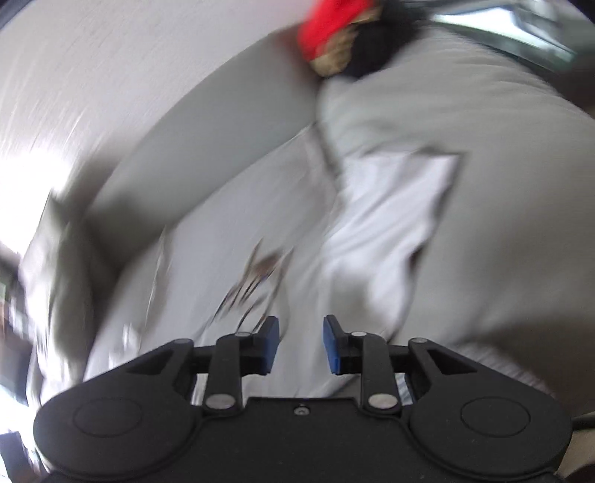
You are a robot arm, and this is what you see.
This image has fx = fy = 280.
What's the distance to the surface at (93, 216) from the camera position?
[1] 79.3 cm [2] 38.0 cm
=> 1
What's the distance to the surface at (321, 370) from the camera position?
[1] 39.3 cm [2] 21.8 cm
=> 2
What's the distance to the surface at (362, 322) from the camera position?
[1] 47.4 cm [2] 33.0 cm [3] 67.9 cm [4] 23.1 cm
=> 4
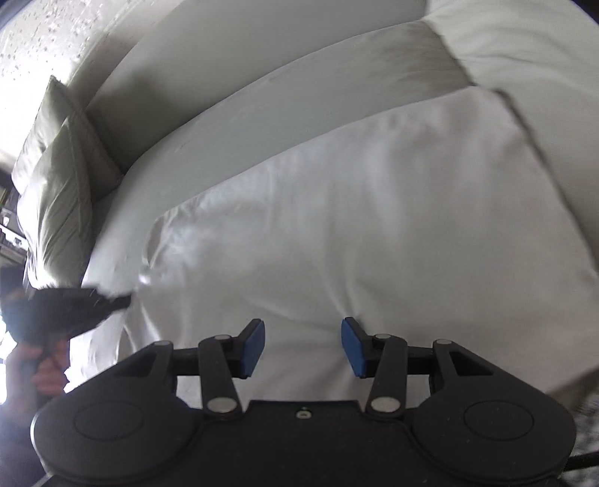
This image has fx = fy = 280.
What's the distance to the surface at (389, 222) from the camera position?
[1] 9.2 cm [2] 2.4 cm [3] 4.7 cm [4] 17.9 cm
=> 4
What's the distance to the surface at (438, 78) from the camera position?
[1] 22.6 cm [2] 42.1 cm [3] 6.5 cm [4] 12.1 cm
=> 1
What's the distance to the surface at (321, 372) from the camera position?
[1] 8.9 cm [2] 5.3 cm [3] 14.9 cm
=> 3
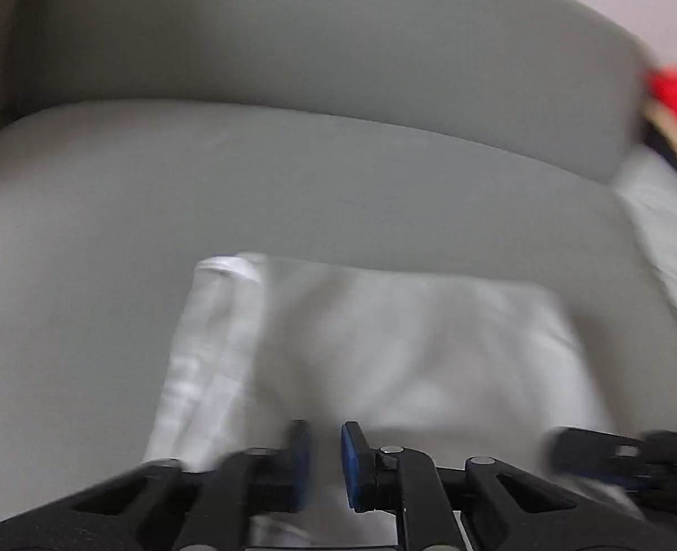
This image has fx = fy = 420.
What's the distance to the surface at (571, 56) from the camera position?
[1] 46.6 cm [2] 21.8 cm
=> 1
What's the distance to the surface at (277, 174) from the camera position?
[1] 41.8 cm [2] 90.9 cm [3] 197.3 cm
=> 1
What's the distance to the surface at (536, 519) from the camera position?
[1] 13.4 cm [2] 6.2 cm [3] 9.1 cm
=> 2
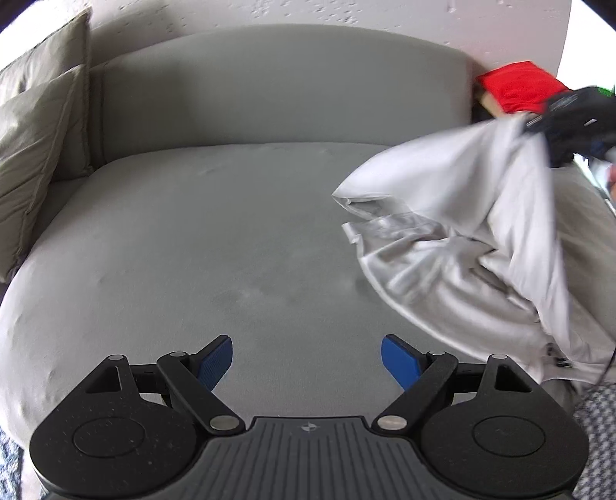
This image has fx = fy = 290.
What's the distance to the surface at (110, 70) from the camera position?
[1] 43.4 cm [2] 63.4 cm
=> 1
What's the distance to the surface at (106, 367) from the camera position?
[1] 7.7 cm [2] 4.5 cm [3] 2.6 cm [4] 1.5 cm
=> 1
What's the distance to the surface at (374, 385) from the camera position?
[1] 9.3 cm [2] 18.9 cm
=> 2
